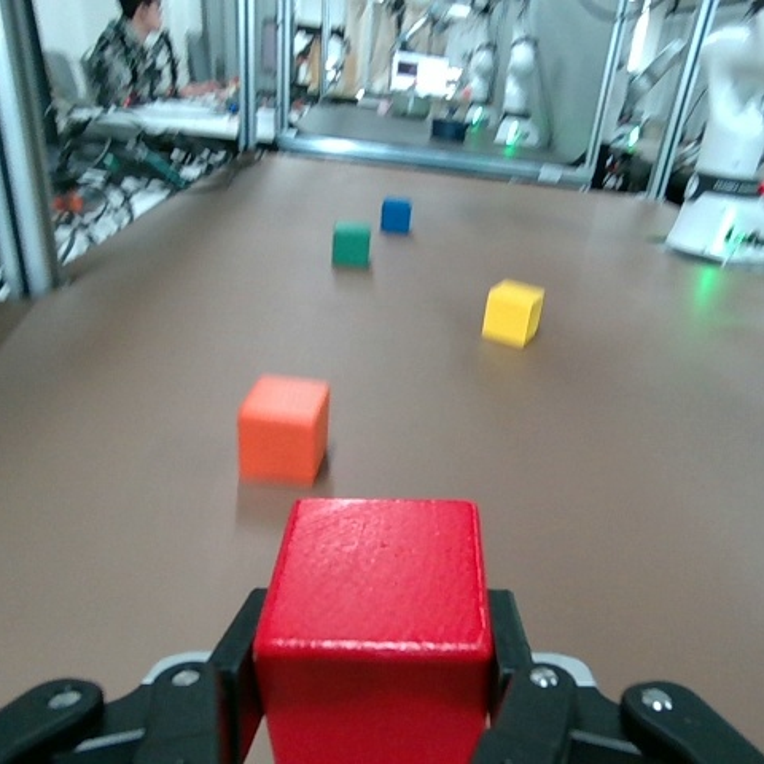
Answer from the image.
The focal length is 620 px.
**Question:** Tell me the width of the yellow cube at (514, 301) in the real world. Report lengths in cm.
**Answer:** roughly 5.7 centimeters

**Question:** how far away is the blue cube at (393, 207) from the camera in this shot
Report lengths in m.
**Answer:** About 1.051 meters.

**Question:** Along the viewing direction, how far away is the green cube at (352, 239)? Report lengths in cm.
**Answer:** That's 83.0 centimeters.

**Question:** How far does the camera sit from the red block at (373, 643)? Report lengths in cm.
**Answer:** It's 12.1 centimeters away.

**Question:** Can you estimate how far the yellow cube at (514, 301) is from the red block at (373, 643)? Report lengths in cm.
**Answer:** About 55.1 centimeters.

